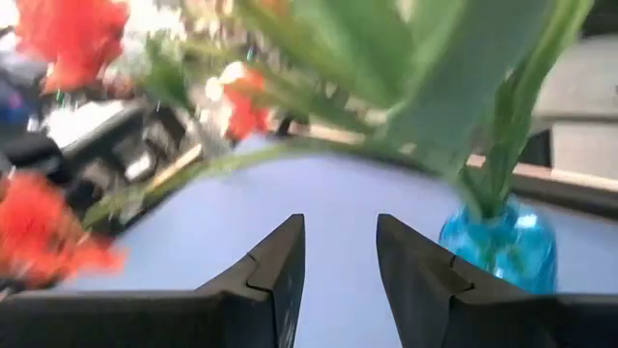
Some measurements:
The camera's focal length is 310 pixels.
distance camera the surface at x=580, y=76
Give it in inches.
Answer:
69.6
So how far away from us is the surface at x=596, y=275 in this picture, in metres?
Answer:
0.223
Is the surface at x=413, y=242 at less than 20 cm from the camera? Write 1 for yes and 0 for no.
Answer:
1
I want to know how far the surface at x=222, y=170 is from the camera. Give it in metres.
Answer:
0.653
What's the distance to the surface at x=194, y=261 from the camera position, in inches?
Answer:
17.7
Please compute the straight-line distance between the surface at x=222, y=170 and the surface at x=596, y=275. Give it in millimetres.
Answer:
589
